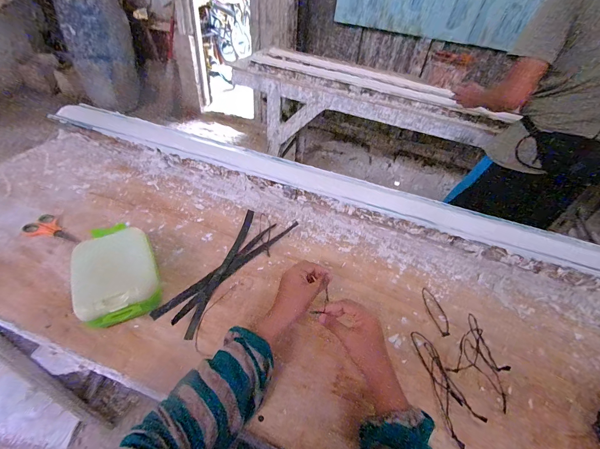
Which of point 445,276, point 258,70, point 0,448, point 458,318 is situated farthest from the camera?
point 258,70

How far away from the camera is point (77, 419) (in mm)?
1007

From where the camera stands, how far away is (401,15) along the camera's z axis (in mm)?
1918

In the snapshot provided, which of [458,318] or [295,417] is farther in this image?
[458,318]

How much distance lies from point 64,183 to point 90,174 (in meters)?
0.062

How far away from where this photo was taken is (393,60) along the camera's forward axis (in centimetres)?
213.1

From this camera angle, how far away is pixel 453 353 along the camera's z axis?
481 millimetres

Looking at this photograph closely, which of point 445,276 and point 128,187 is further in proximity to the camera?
point 128,187

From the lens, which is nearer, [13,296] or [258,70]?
[13,296]

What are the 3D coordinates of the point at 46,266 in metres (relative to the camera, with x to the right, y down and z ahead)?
(-0.459, 0.077, 0.530)

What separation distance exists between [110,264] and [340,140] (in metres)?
2.336

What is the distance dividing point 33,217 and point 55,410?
84.3 centimetres

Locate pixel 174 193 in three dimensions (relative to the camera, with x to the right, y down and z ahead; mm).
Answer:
(-307, -76, 717)

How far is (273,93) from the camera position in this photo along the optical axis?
1496 mm

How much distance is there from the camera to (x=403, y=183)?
235.8 centimetres

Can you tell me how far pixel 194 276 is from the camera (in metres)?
0.549

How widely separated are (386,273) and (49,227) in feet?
2.253

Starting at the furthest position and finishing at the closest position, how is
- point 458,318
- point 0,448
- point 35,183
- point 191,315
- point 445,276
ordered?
point 0,448
point 35,183
point 445,276
point 458,318
point 191,315

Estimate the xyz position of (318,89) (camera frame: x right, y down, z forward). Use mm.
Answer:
(93, -661, 1434)

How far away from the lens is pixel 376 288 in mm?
570

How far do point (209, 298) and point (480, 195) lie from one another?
107.0 centimetres

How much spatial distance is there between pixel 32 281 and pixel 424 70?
7.730 ft

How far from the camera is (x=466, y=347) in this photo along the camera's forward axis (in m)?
0.491
